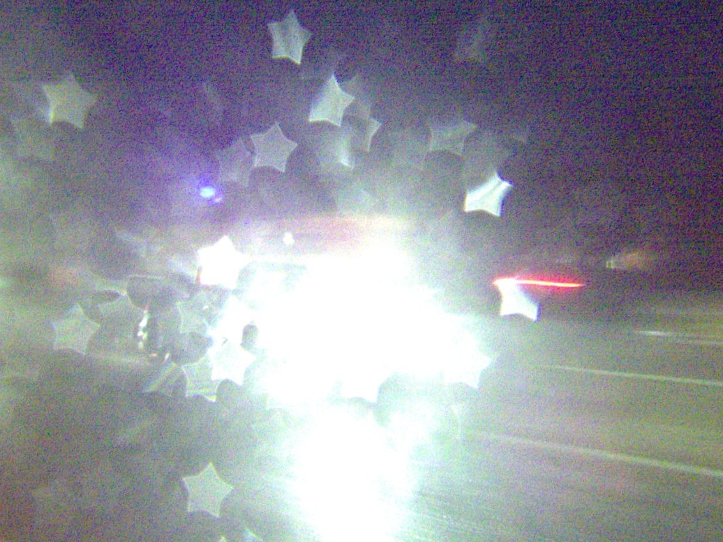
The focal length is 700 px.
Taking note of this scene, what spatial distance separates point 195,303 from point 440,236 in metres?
24.3

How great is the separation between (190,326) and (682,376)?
19.4 ft

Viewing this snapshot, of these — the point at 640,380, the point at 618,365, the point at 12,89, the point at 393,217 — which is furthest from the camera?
the point at 393,217

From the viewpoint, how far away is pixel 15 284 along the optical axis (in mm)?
26296

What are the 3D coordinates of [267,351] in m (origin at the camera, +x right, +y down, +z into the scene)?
(-1.25, 1.04, 9.09)

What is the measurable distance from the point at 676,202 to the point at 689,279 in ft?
188

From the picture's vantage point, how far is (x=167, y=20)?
1223 mm

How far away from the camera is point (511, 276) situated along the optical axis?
586 inches

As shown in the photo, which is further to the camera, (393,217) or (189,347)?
(393,217)

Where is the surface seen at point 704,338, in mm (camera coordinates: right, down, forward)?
(5743, 1097, 12694)

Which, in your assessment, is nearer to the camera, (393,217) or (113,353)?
(113,353)

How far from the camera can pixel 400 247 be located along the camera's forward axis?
30.7m

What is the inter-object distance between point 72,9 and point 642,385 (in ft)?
26.6

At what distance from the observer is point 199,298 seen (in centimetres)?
924

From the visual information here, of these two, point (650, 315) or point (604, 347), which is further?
point (650, 315)

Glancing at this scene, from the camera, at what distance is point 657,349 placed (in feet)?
36.2

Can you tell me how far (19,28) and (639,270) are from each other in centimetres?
1365

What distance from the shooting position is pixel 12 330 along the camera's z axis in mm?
14226

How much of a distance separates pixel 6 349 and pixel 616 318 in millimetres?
10929

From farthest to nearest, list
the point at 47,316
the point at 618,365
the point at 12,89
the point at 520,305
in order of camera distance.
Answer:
the point at 47,316 → the point at 520,305 → the point at 618,365 → the point at 12,89

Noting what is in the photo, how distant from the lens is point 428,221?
31355 millimetres

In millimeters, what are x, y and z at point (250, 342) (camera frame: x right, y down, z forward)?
(-1459, 904, 9015)

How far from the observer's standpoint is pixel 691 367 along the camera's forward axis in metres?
9.31
